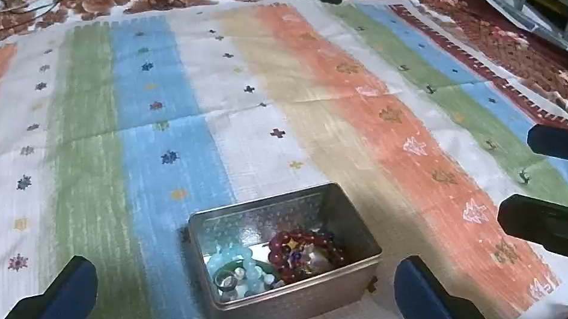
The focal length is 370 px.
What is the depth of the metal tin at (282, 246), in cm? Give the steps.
Physical size ≈ 10.9 cm
Endpoints: (267, 197), (304, 318)
Size in the image = √((304 - 267)² + (318 - 197)²) = 127 px
Depth = focal length × physical size / size in the image = 370 × 10.9 / 127 = 31.8 cm
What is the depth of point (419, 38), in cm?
77.3
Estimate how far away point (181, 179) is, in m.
0.416
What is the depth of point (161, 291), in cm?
31.0
